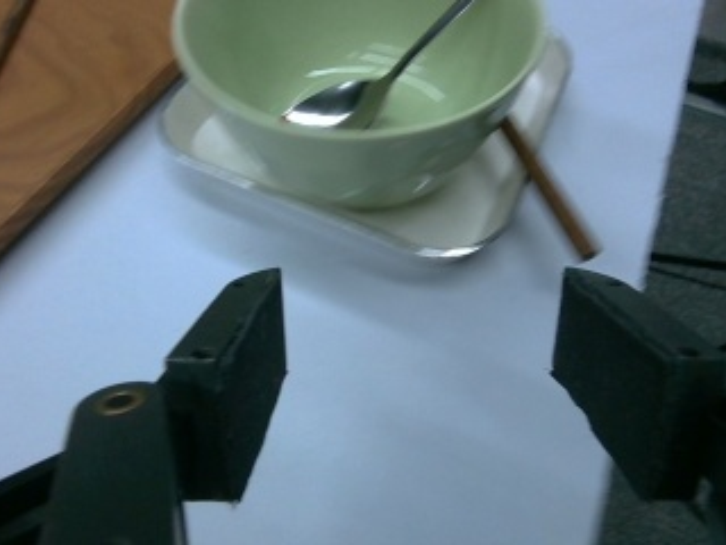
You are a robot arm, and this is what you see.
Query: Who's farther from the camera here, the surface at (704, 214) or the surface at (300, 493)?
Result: The surface at (704, 214).
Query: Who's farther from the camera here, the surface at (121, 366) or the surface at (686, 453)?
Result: The surface at (121, 366).
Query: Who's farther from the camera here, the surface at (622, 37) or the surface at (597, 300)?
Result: The surface at (622, 37).
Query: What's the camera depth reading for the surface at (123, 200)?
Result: 205 mm.
